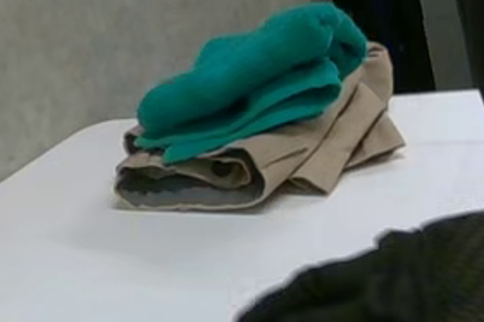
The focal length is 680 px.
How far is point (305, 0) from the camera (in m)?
1.708
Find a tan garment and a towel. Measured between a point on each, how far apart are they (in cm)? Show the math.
Tan garment: at (307, 152), depth ≈ 57.9 cm
Towel: at (266, 78), depth ≈ 58.4 cm
Offset in the image plane ≈ 7.2 cm
Depth offset = 58.4 - 57.9 = 0.5 cm
Total distance = sqrt(offset in the image plane^2 + depth offset^2) = sqrt(7.2^2 + 0.5^2) = 7.2 cm
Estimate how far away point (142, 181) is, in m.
0.645
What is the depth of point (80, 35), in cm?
99.5
